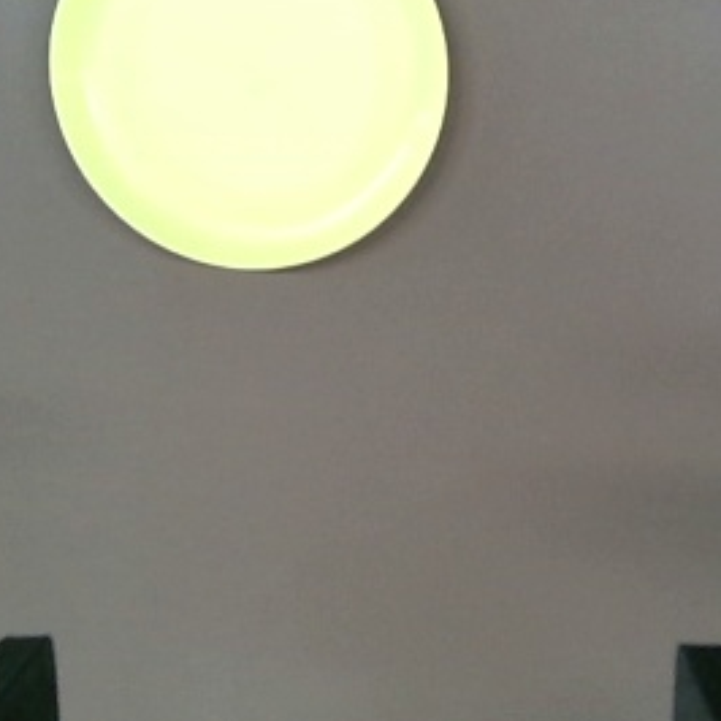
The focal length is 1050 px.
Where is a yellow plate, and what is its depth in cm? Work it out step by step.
Position in the image: (250, 39)
Opposite edges: (52, 67), (445, 67)
Span in pixels = 445 - 52 = 393 px
True span ≈ 18.4 cm
Depth = focal length · true span / span in pixels = 1050 · 18.4 / 393 = 49.2 cm
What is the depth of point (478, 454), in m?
0.549
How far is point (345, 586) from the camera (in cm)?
56.3
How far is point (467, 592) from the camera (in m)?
0.566
